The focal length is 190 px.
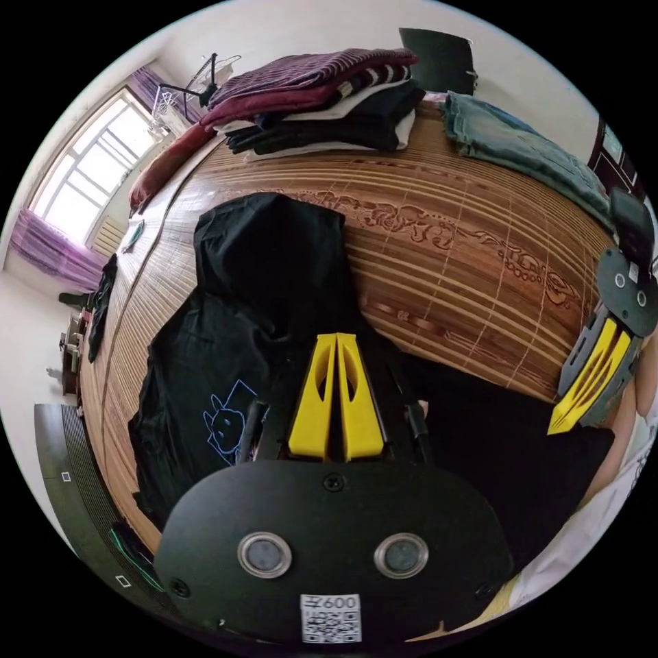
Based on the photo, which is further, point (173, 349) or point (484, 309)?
point (173, 349)

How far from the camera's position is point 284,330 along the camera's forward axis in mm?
213

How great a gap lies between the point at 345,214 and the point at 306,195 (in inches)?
2.88

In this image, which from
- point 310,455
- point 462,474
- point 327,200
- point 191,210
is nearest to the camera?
point 310,455

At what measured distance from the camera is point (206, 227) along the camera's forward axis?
22.9cm

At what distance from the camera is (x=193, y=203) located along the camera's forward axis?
1.058ft

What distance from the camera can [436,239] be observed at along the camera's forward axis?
0.551ft

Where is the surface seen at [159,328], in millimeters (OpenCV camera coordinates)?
(-344, -10, 289)

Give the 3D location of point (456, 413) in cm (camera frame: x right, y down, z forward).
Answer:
(11.6, 7.5, 15.1)

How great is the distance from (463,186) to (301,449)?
11.60 inches

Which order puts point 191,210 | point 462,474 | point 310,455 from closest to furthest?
point 310,455
point 462,474
point 191,210

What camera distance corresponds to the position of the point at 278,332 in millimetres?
215

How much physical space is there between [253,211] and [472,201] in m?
0.26

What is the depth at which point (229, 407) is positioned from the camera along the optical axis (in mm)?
217

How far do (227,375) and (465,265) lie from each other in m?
0.30

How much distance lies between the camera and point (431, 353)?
0.542 feet

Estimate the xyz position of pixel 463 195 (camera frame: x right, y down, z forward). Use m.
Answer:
(0.153, -0.162, 0.160)

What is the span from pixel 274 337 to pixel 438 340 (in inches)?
6.80

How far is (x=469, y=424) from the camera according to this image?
0.14 m

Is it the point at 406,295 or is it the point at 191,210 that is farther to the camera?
the point at 191,210

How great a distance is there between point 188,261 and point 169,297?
80 mm

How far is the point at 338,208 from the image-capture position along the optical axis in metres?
0.20
